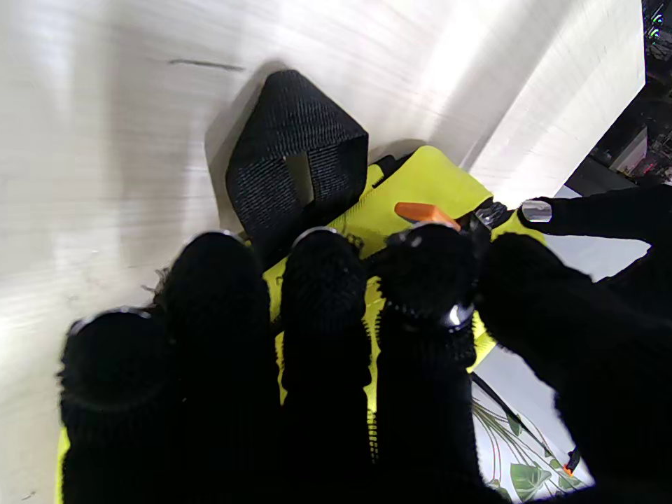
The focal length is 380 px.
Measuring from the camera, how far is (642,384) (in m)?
0.055

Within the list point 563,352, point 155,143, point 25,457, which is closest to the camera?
point 563,352

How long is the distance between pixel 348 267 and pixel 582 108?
455 millimetres

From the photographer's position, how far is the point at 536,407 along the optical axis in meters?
0.929

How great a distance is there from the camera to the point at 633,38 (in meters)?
0.374

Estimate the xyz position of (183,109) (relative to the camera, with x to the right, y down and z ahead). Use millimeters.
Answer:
(-42, -40, 108)

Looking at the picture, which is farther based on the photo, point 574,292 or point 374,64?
point 374,64

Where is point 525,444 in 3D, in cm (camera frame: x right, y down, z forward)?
(43.3, 43.9, 85.2)

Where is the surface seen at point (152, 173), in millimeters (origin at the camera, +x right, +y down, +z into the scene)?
(-53, -23, 114)

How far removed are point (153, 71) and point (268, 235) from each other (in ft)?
0.222

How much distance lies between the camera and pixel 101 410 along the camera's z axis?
6.5 cm

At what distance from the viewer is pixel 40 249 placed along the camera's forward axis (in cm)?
10.5

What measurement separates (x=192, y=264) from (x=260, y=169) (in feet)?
0.200

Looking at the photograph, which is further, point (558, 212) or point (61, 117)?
point (558, 212)

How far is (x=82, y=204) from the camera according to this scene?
4.15 inches

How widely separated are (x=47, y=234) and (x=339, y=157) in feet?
0.299

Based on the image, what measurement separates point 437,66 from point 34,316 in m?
0.185

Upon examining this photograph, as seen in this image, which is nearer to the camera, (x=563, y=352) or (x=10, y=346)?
(x=563, y=352)

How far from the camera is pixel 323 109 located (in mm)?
124

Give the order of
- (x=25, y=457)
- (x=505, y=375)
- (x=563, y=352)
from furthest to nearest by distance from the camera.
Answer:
(x=505, y=375) → (x=25, y=457) → (x=563, y=352)

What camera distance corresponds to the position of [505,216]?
21.5 cm

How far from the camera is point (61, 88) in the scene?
0.282 ft
